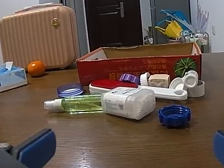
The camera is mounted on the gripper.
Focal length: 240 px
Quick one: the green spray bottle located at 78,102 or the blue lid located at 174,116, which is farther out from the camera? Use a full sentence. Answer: Ranking the blue lid located at 174,116 and the green spray bottle located at 78,102 by depth, the farther comes out as the green spray bottle.
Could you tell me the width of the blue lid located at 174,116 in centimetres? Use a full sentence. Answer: The breadth of the blue lid located at 174,116 is about 5.3cm.
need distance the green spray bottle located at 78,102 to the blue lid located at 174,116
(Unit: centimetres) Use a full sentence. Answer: Between the green spray bottle located at 78,102 and the blue lid located at 174,116, the distance is 20.2cm.
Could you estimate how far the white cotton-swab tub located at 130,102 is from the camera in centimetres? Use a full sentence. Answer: The estimated depth of the white cotton-swab tub located at 130,102 from the camera is 41.5cm.
